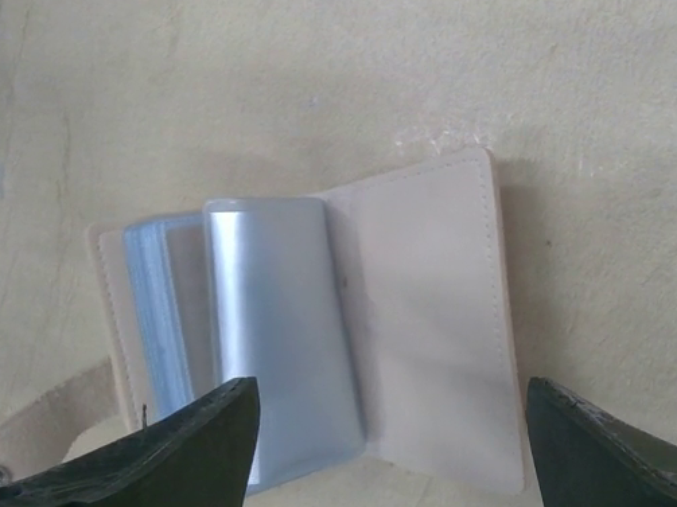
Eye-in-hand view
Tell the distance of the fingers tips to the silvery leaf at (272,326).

5.6cm.

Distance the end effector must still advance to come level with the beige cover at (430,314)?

4.5cm.

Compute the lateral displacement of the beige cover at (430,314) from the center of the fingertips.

Right: 1.3cm.

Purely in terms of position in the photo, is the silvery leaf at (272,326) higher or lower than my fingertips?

Higher.

